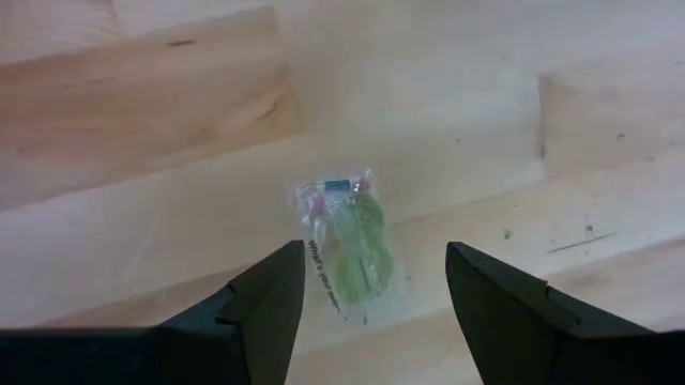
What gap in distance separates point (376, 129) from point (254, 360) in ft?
0.297

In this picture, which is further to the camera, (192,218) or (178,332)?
(192,218)

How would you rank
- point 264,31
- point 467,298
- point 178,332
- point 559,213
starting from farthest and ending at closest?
1. point 559,213
2. point 264,31
3. point 467,298
4. point 178,332

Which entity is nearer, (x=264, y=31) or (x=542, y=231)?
(x=264, y=31)

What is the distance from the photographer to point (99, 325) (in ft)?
0.438

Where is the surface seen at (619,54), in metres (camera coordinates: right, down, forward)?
(0.109, -0.056, 0.136)

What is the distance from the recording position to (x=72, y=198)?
0.120 metres

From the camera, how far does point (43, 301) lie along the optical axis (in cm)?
12.8

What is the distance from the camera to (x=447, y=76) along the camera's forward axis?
5.05 inches

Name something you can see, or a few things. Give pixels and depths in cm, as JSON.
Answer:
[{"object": "green candy", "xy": [353, 241], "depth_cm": 13.9}]

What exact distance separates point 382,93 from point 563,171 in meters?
0.086

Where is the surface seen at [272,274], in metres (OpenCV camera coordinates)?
(-0.017, 0.018, 0.080)

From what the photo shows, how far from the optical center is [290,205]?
0.132 meters

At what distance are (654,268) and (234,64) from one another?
211mm

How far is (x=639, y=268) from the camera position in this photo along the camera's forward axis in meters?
0.166

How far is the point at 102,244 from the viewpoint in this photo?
4.94 inches

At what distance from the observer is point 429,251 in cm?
14.6
